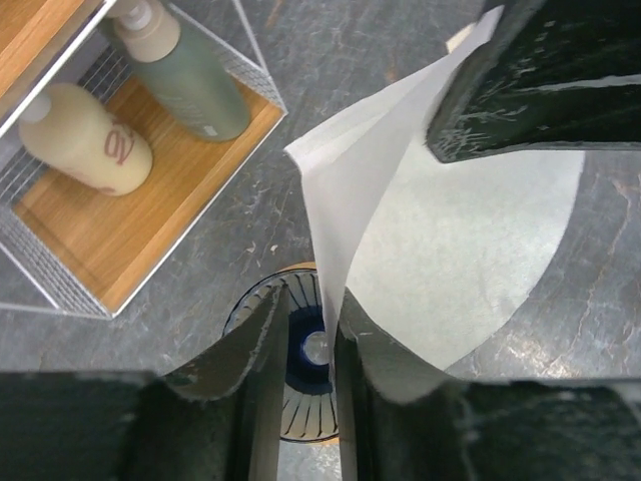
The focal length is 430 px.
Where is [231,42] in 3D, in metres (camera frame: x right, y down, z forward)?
(-0.109, -0.244, 0.530)

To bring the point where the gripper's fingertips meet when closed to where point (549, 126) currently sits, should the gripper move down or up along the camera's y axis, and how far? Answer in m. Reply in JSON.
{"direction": "up", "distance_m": 0.051}

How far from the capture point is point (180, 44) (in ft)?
1.168

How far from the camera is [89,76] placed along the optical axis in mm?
532

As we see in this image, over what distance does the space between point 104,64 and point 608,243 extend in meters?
0.602

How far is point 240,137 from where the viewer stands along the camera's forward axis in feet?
1.584

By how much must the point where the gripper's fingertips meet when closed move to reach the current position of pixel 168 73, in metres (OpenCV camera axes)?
(-0.125, -0.160, 0.214)

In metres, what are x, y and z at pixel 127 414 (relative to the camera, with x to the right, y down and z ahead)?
(-0.016, 0.014, 0.035)

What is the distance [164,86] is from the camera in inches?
14.82

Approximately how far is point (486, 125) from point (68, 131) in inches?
14.65

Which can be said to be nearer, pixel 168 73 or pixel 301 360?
pixel 301 360

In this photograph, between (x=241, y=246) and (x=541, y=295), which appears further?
(x=241, y=246)

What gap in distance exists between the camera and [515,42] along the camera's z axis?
10.0 centimetres

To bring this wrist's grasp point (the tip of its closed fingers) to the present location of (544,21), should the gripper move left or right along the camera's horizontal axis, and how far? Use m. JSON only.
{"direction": "right", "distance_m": 0.053}

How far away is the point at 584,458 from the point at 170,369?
0.471 meters

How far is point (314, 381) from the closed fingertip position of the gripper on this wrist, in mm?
162

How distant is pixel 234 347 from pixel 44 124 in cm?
37.3

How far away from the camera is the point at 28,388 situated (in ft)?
0.108

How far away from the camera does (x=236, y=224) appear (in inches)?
18.71

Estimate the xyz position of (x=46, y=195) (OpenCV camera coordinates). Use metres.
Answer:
(-0.325, -0.053, 0.505)

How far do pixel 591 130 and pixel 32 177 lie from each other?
57.8 cm

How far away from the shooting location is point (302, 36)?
51.6cm

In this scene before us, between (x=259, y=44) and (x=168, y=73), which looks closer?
(x=168, y=73)

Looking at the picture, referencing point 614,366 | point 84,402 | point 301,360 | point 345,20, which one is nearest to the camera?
point 84,402

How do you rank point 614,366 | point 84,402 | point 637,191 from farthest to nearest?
point 637,191
point 614,366
point 84,402

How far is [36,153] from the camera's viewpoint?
0.384 meters

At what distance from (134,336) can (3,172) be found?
0.247 metres
